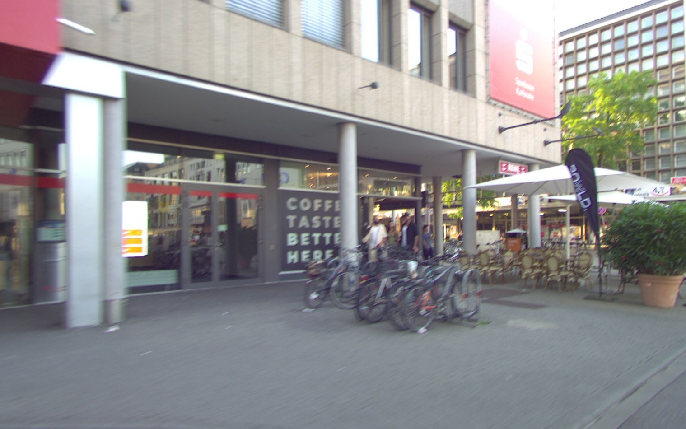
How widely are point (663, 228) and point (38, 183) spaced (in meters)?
11.9

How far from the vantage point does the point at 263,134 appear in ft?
38.7

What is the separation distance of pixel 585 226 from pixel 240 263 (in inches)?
1331

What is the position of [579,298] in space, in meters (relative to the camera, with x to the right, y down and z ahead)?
(4.56, 1.56, 8.69)

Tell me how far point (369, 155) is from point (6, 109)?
9983 millimetres

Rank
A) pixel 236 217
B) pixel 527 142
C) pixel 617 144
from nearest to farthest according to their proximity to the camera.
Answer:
1. pixel 236 217
2. pixel 527 142
3. pixel 617 144

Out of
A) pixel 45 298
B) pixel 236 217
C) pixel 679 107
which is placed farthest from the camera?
pixel 679 107

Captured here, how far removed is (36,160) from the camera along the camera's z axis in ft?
29.7

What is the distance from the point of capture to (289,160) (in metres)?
13.2

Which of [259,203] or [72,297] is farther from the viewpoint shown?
[259,203]

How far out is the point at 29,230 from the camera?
8.81 m

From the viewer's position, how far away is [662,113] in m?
33.8

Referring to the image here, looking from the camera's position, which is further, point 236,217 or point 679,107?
point 679,107

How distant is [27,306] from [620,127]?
3583cm

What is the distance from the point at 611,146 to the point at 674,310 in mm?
26198

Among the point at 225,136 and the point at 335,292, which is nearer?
the point at 335,292

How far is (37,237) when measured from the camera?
29.1ft

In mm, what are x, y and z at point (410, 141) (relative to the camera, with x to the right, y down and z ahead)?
(1922, -2020, 12927)

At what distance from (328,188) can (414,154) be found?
10.7 feet

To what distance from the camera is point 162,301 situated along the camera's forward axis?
8.76m

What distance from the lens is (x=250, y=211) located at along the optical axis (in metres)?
13.4

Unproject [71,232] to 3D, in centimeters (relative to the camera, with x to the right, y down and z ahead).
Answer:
(-389, 25, 635)

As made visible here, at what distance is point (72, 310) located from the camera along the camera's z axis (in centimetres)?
648
